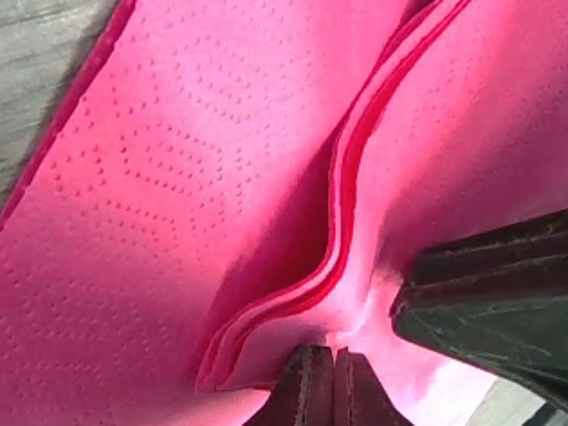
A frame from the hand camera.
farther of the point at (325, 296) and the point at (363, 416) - The point at (325, 296)
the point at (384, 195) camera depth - 0.124 m
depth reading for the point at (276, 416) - 0.100 m
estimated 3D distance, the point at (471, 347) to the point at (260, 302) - 0.046 m
